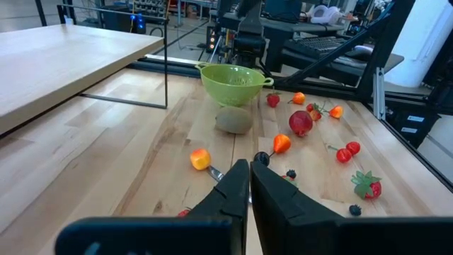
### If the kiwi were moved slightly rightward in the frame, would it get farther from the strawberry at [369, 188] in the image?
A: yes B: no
B

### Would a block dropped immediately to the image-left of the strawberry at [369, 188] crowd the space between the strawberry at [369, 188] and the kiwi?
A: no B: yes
B

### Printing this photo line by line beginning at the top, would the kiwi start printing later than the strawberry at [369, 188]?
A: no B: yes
A

